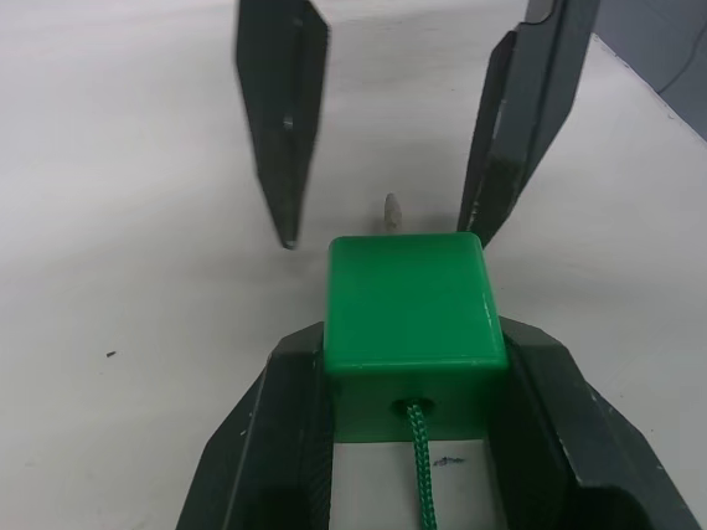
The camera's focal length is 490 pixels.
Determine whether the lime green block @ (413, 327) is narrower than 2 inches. Yes
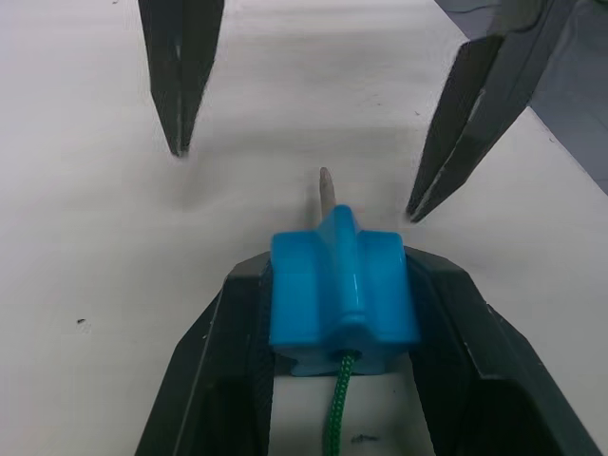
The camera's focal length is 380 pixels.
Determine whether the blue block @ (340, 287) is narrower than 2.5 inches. Yes
